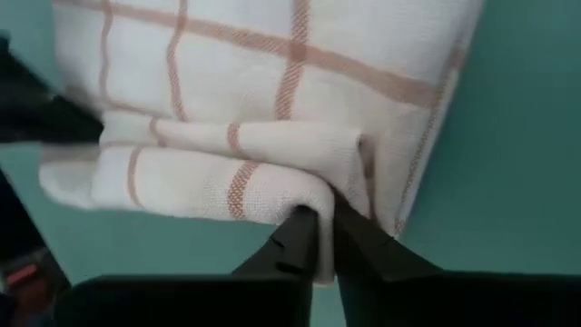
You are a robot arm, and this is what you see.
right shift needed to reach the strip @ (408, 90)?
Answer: yes
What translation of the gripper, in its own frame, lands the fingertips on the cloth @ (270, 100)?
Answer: left: 19 millimetres; up: 37 millimetres; forward: 32 millimetres
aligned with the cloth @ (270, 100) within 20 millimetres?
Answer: no
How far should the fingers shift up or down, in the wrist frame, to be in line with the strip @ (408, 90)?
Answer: up: 44 millimetres
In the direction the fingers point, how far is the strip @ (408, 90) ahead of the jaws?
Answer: approx. 9 millimetres
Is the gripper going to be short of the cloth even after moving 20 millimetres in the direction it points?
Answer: yes
